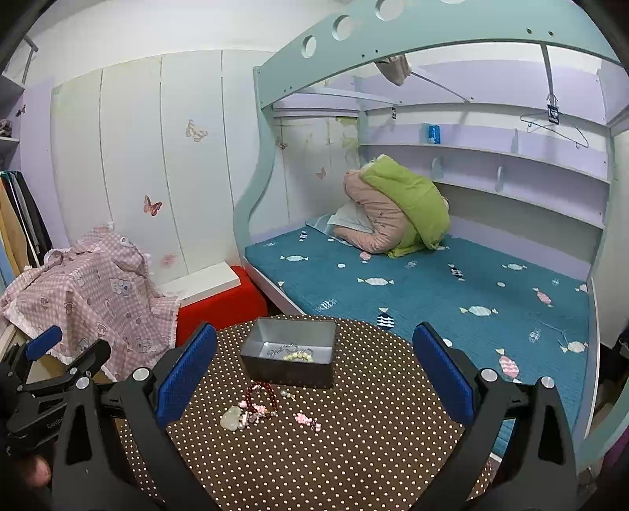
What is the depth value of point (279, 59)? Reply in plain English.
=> The camera sees point (279, 59) at a depth of 98.4 cm.
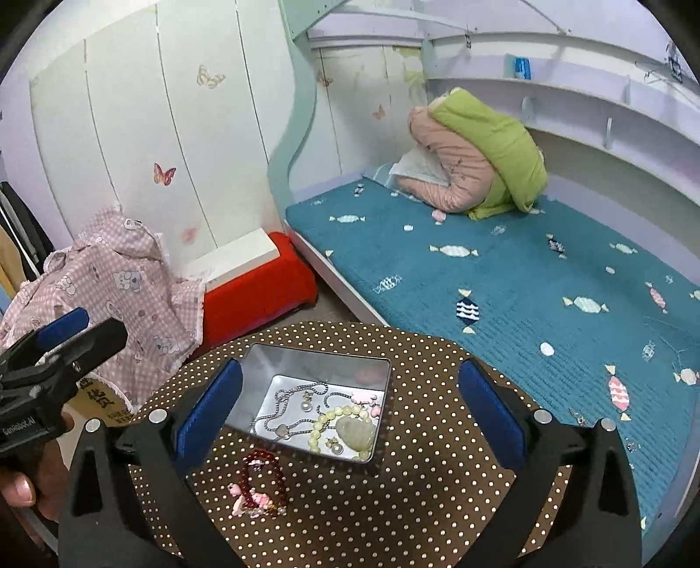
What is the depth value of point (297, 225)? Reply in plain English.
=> The camera sees point (297, 225) at a depth of 125.7 cm.
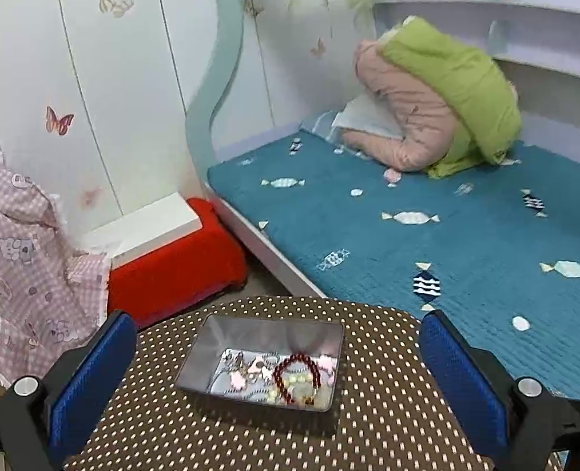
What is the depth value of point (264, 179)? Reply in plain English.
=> The camera sees point (264, 179) at a depth of 135.5 cm.
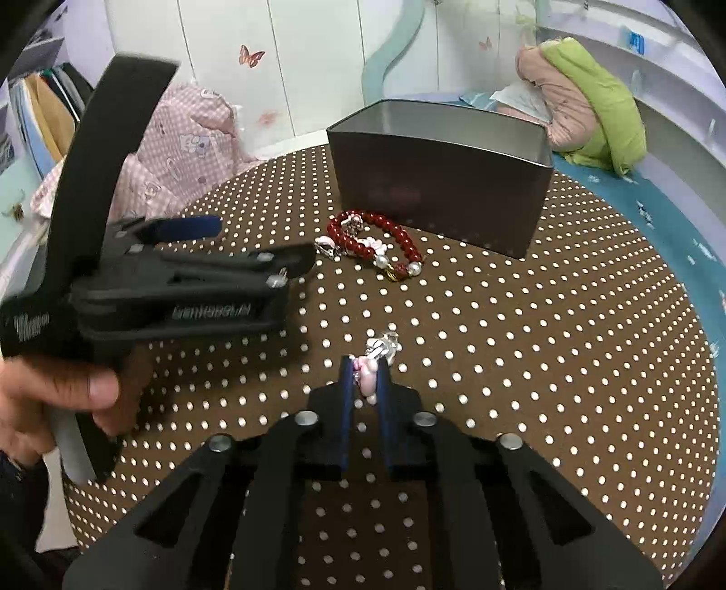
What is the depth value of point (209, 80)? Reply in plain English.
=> The camera sees point (209, 80) at a depth of 85.1 cm.
